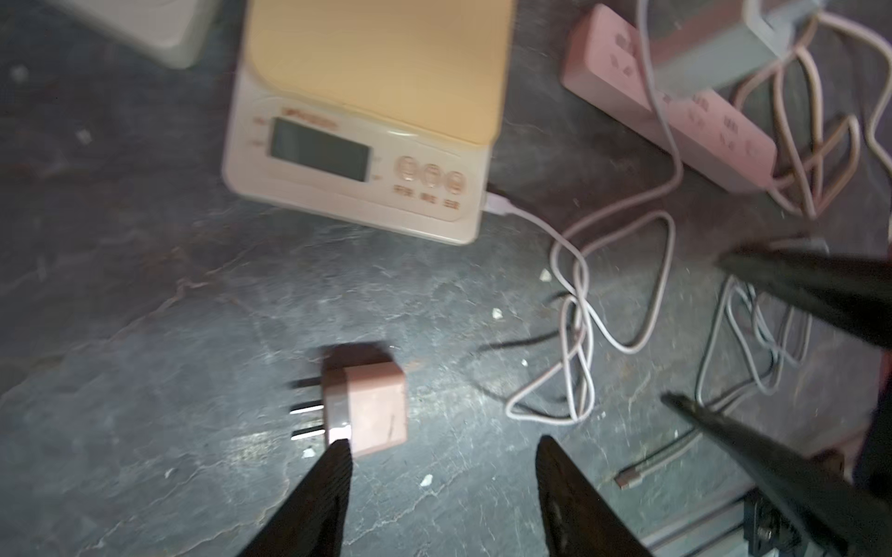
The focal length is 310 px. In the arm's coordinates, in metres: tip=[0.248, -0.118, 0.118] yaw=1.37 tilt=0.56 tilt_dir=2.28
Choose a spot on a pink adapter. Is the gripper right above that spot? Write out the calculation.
Pink adapter: at (370, 410)
Going straight down, the gripper lands at: (384, 363)
Gap right in the picture ≈ -0.010 m
Gap up in the picture ≈ -0.020 m
Picture right, in the arm's axes = (cos(yaw), sin(yaw)) = (cos(1.37), sin(1.37)) = (0.199, 0.980)
Picture up, in the arm's axes = (-sin(yaw), cos(yaw)) = (-0.980, 0.199)
Move = gap right × picture right + gap up × picture up = -0.010 × (0.199, 0.980) + (-0.020) × (-0.980, 0.199) = (0.018, -0.014) m
New position = tip + move = (0.248, -0.118) + (0.018, -0.014) = (0.266, -0.132) m
Distance to move = √(0.018² + (-0.014)²) = 0.023 m
Lined up (within 0.02 m)? 0.023 ≥ 0.02, so no
